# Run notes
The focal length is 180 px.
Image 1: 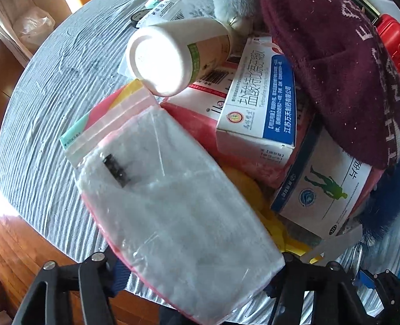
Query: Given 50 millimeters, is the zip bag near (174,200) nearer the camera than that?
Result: No.
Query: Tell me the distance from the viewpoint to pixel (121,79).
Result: Approximately 217 millimeters.
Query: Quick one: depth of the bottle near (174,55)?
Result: Somewhere near 90 millimeters.
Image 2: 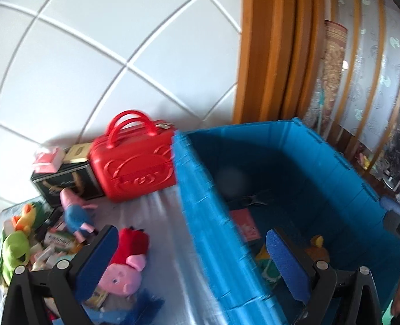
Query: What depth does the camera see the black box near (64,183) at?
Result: The camera is 505 millimeters from the black box near (64,183).
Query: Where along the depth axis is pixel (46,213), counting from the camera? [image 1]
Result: 166 millimeters, roughly.
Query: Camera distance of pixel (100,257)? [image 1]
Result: The camera is 70 millimeters from pixel (100,257).
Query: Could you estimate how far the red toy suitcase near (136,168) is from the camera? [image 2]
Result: Somewhere near 538 millimeters.
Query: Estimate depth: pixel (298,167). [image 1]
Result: Looks like 127 millimeters.
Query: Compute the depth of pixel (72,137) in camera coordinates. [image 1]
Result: 103 millimeters from the camera.
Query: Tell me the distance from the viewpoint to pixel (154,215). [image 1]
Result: Depth: 71 millimeters.
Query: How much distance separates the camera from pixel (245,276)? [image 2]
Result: Close to 180 millimeters.
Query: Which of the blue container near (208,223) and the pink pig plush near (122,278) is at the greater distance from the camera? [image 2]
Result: The pink pig plush, I'd say.
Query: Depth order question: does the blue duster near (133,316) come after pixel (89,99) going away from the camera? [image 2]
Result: No.
